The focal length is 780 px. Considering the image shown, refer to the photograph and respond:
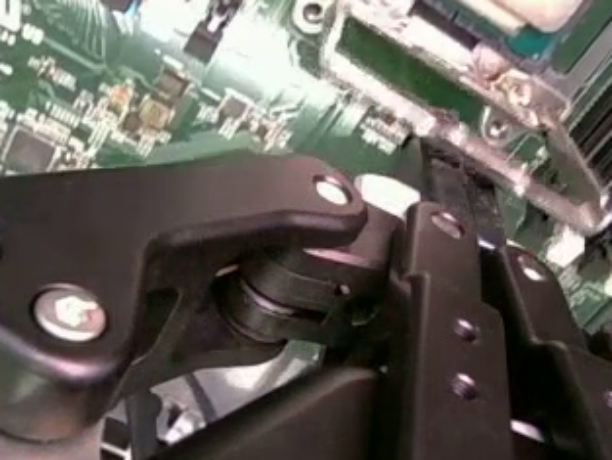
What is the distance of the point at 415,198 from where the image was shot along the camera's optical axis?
0.145 meters

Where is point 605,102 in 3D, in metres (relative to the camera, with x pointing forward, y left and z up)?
(0.191, -0.076, 0.032)

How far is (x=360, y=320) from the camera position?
0.385 ft

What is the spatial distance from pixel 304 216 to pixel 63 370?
4.5 cm

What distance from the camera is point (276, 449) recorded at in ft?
0.240

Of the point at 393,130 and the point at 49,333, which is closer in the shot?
the point at 49,333

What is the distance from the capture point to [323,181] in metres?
0.117

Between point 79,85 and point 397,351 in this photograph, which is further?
point 79,85

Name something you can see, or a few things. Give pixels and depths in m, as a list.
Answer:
- lowered cpu cover (413, 34): 0.183 m

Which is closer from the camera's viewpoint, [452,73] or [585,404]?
[585,404]

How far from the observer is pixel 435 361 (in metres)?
0.084

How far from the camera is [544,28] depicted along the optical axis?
17.6 centimetres

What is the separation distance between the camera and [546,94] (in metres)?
0.189

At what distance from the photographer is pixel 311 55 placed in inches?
7.62

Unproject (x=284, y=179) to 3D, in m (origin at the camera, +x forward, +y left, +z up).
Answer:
(0.111, 0.003, 0.007)

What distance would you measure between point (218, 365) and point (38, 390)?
4.1 cm

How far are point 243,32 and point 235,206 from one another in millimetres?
103
